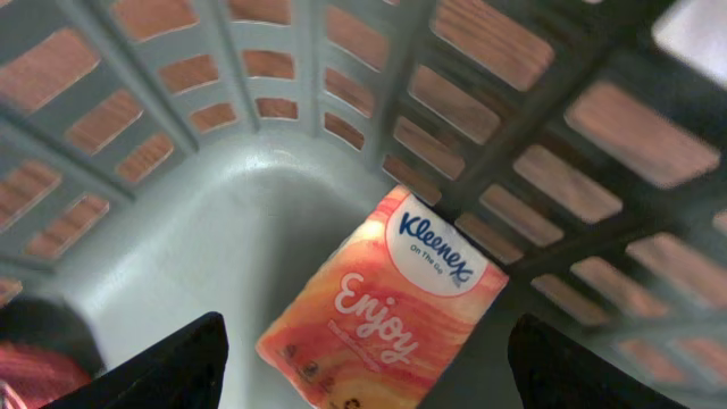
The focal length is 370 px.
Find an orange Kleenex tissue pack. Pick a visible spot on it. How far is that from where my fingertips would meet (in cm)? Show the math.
Where the fingertips would meet: pixel (362, 335), depth ≈ 9.5 cm
Orange Kleenex tissue pack: pixel (365, 340), depth ≈ 11.4 cm
Forward = object depth - fingertip depth = 11.4 - 9.5 = 1.9 cm
Right of the fingertips ≈ 0.1 cm
Down from the fingertips ≈ 0.8 cm
Distance = √(forward² + right² + down²) = √(1.9² + 0.1² + 0.8²) = 2.1 cm
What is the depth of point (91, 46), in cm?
9.0
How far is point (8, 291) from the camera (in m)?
0.12
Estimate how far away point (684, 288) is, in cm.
9.0
